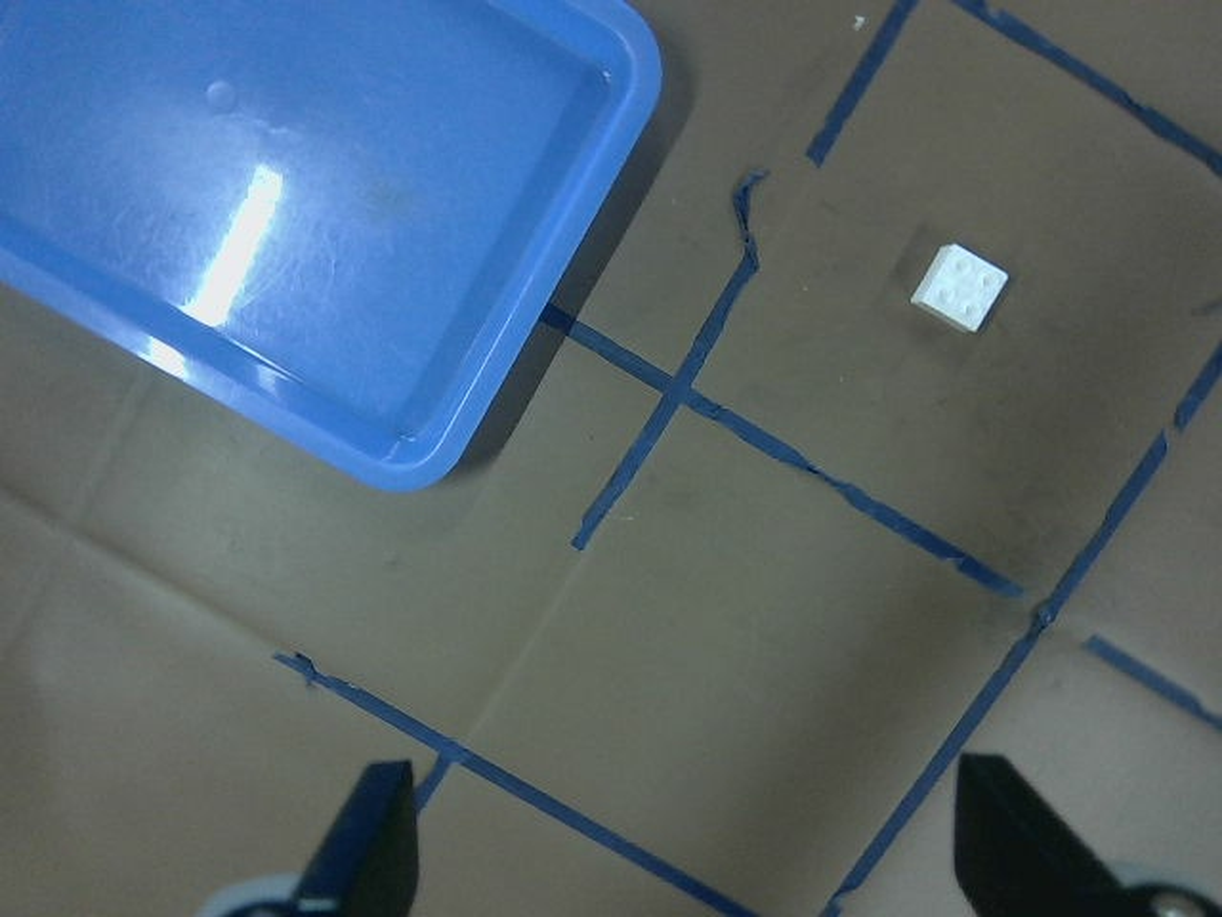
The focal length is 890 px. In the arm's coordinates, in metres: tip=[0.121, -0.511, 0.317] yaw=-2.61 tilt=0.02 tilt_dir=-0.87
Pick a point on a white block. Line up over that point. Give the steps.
White block: pixel (961, 287)
Where the gripper would land: (641, 513)
Gap right in the picture ~ 0.161 m
Gap up in the picture ~ 0.114 m
Picture right, in the arm's axes = (cos(yaw), sin(yaw)) = (cos(-2.61), sin(-2.61)) = (-0.862, -0.507)
Picture up, in the arm's axes = (-sin(yaw), cos(yaw)) = (0.507, -0.862)
Move = gap right * picture right + gap up * picture up = 0.161 * (-0.862, -0.507) + 0.114 * (0.507, -0.862) = (-0.081, -0.180) m
New position = tip + move = (0.121, -0.511) + (-0.081, -0.180) = (0.040, -0.691) m
Length of the move = sqrt((-0.081)**2 + (-0.180)**2) = 0.197 m
Lined up before the move (within 0.02 m)? 0.197 >= 0.02, so no
